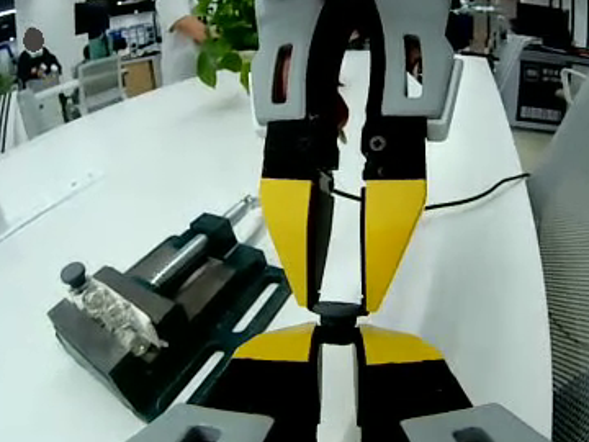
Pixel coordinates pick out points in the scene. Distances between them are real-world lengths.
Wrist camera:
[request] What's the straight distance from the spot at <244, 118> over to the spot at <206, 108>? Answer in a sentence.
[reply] The vector from the spot at <244, 118> to the spot at <206, 108> has a length of 17.6cm.
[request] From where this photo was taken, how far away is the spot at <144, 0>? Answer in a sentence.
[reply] The estimated depth of the spot at <144, 0> from the camera is 472.0cm.
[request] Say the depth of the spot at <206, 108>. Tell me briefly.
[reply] The depth of the spot at <206, 108> is 80.0cm.
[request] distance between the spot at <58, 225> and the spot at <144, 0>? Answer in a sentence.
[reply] In the real scene, the spot at <58, 225> and the spot at <144, 0> are separated by 619.7cm, point to point.
